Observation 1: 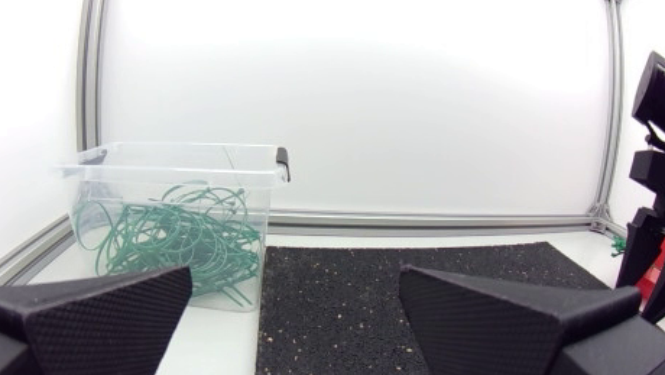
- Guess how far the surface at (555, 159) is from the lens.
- 72.2 cm
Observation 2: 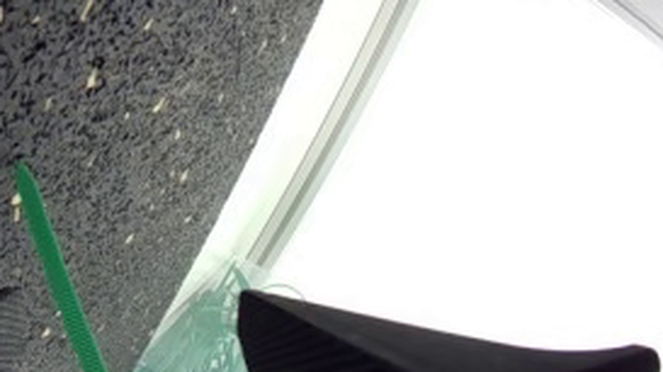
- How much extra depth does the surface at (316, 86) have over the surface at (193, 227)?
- 20.4 cm
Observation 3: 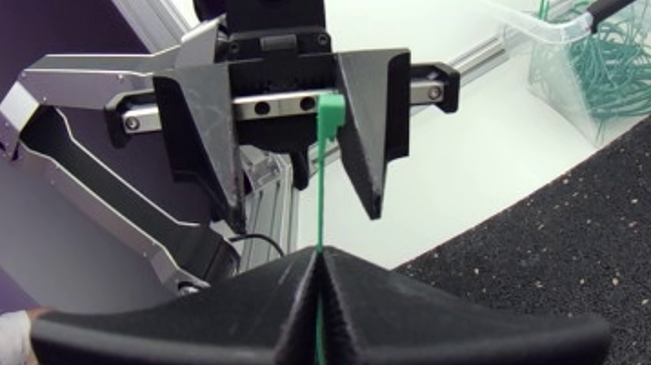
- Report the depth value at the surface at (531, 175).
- 45.5 cm
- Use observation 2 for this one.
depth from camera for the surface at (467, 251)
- 71.8 cm
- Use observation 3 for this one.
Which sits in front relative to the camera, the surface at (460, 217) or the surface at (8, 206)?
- the surface at (460, 217)
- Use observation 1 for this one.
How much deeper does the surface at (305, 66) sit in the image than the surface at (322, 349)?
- 27.2 cm
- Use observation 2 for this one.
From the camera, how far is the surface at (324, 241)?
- 76.6 cm
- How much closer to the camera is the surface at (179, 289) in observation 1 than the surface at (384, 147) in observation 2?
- 62.5 cm
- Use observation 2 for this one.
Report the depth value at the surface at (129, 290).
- 25.5 cm
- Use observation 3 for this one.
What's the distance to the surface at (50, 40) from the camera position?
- 151.0 cm
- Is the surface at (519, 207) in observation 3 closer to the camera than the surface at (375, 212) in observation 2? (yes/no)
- yes
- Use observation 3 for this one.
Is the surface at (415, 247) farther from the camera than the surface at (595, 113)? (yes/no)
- yes
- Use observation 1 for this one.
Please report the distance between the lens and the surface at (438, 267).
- 49.4 cm
